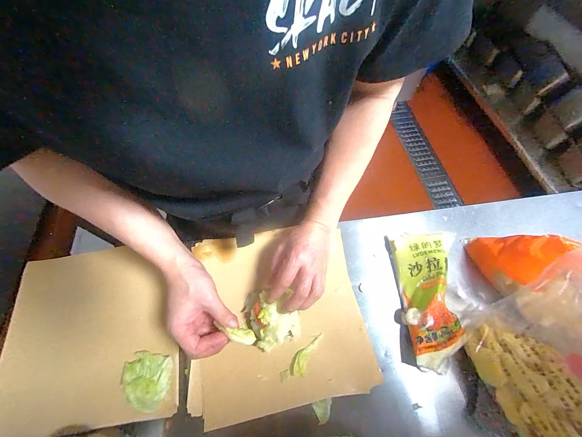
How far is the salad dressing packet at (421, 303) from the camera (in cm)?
46.3
